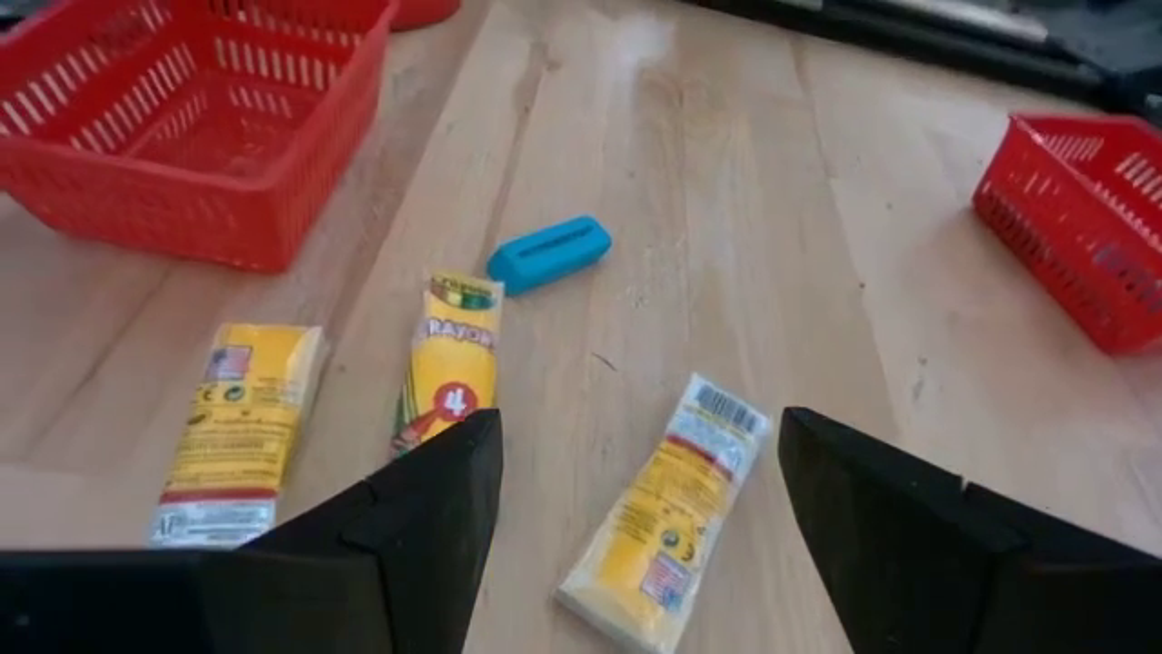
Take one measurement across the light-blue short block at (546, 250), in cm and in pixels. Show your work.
Actual span ≈ 2.4 cm
Opposite edges: (538, 230), (558, 279)
Span in pixels = √((558 - 538)² + (279 - 230)²) = 53 px
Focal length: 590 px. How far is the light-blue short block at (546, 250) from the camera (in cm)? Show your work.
Depth = focal length · actual span / span in pixels = 590 · 2.4 / 53 = 26.7 cm
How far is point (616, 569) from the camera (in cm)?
17.5
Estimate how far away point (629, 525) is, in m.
0.18
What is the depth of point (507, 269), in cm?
25.3
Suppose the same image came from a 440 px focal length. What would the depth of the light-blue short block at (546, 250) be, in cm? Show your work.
Depth = focal length · actual span / span in pixels = 440 · 2.4 / 53 = 19.9 cm
